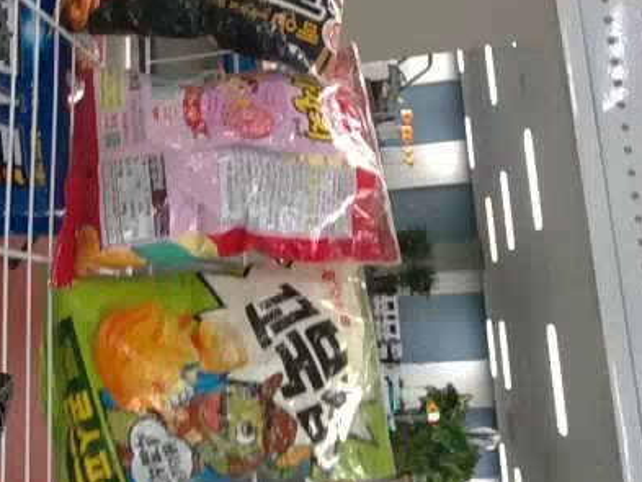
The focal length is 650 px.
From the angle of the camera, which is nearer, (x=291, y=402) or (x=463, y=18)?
(x=291, y=402)

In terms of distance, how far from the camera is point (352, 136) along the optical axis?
45.9 centimetres

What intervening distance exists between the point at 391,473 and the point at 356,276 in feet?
0.452

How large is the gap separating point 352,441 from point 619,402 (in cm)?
17.7

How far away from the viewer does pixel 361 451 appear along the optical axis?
0.444m

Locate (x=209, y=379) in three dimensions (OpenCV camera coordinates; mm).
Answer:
(-70, 87, 403)

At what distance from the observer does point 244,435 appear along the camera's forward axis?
1.310 ft

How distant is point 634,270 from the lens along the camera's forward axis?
451 mm

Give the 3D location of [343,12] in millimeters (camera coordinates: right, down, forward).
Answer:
(68, -702, 1953)

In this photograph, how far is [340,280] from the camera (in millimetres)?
467

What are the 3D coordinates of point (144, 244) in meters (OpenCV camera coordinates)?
(-0.108, 0.002, 0.386)

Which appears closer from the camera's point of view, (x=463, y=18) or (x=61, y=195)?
(x=61, y=195)

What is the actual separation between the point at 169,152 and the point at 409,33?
72.15 inches

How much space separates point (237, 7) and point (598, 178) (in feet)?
0.907

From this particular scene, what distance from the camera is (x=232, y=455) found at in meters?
0.395

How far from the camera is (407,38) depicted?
2.105 metres

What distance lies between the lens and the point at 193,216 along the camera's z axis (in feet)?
1.302

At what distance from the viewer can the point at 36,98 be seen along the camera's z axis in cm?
44.4

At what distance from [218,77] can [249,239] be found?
0.388 ft

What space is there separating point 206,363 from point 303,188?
130 millimetres

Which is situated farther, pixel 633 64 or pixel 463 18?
pixel 463 18
